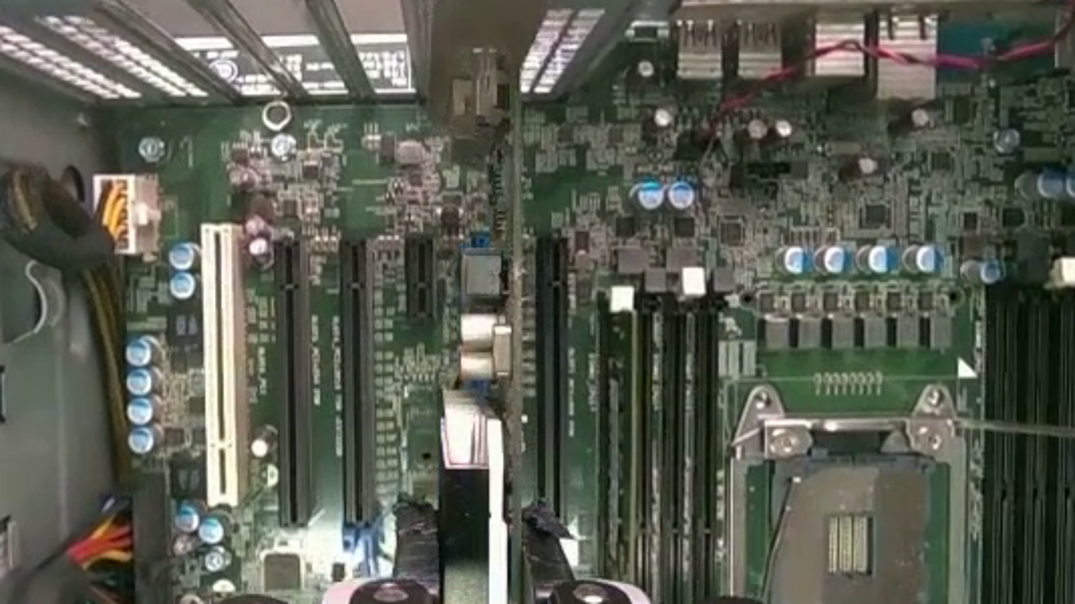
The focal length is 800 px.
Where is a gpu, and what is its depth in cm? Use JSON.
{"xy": [476, 468], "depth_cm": 13.1}
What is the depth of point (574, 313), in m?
0.25
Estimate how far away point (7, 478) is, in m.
0.20
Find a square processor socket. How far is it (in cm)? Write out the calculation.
Pixel: (844, 518)
Edges: (729, 511), (965, 511)
Size in pixels = 965 - 729 = 236 px
Physical size ~ 7.7 cm
Depth = focal length * physical size / size in pixels = 800 * 7.7 / 236 = 26.1 cm
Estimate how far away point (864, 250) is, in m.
0.25
